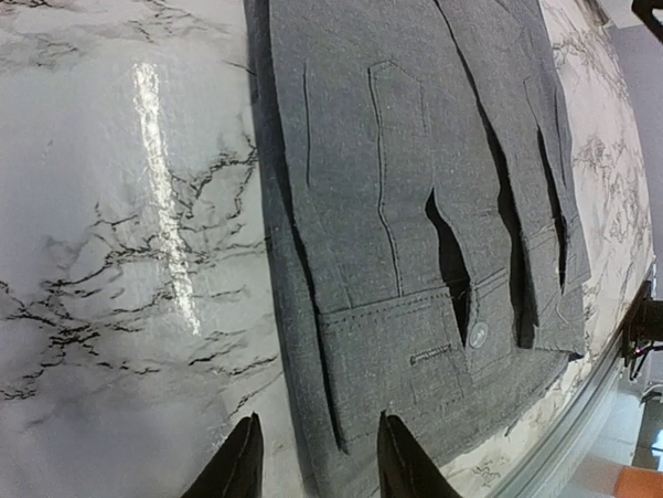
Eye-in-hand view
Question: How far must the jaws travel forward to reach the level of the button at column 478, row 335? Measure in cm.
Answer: approx. 6cm

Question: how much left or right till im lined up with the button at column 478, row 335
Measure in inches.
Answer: 3in right

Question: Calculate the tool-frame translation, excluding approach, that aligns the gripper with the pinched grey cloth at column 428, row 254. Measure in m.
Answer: 0.04m right; 0.02m up

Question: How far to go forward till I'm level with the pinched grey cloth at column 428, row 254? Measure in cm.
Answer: approx. 7cm

